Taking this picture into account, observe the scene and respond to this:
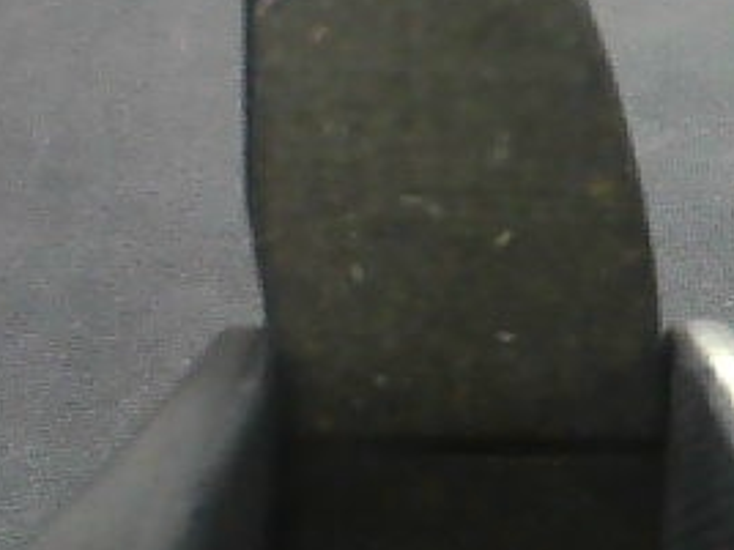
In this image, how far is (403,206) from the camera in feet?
0.363

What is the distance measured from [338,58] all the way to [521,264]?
0.89 inches

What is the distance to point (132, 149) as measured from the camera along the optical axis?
0.537m

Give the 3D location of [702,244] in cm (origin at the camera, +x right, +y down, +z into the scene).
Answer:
(12.0, -1.0, 48.2)

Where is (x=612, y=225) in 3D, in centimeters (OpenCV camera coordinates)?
(2.0, -0.4, 11.1)

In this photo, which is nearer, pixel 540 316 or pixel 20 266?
pixel 540 316

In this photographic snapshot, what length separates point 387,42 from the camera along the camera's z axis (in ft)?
0.355

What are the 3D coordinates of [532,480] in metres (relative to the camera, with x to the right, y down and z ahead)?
(0.014, 0.017, 0.117)

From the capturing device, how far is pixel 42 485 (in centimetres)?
41.2

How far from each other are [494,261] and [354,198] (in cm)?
1.3

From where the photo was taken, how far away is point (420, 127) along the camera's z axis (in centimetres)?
10.9

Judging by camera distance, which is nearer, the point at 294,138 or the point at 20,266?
the point at 294,138

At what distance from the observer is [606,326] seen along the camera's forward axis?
0.369 ft

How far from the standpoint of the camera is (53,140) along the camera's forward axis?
54.4 centimetres

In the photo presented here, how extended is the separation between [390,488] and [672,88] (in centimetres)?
47.1

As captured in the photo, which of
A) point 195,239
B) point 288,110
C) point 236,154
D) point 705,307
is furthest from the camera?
point 236,154

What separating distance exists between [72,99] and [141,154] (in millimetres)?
52

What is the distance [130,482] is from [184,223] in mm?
410

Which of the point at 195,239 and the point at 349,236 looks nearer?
the point at 349,236

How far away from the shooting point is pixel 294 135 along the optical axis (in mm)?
110

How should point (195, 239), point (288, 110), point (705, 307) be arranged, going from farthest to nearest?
point (195, 239)
point (705, 307)
point (288, 110)

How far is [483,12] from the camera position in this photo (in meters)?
0.107
